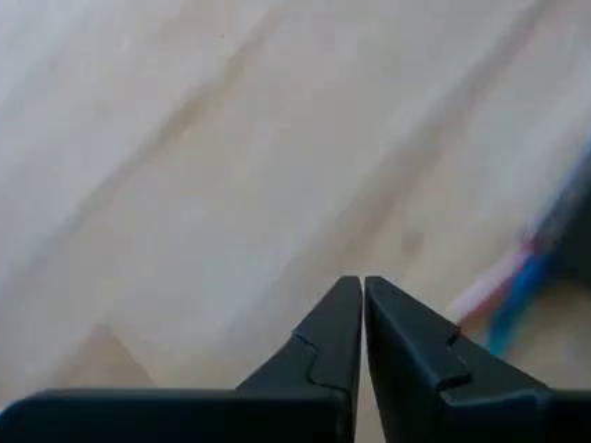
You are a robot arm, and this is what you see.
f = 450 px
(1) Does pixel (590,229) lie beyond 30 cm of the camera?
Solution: no
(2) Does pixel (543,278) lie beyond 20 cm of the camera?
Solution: no
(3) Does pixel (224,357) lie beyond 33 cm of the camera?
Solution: no
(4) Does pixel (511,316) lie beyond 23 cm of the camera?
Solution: no
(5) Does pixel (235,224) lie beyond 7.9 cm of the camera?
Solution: yes
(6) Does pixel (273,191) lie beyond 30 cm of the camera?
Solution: no
